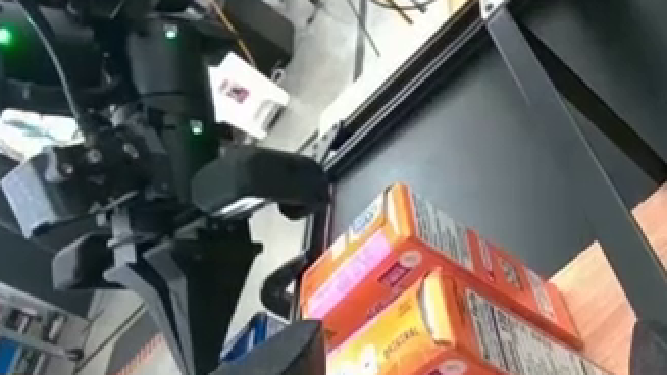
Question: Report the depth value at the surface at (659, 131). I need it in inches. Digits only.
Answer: 16.0

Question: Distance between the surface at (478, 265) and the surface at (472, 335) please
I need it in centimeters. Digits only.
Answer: 7.0

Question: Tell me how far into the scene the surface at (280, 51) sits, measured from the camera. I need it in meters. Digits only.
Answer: 4.691

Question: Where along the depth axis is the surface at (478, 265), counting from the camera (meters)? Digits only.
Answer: 0.293

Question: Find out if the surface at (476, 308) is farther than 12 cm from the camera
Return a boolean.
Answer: true

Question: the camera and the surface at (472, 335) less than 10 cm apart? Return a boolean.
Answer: false

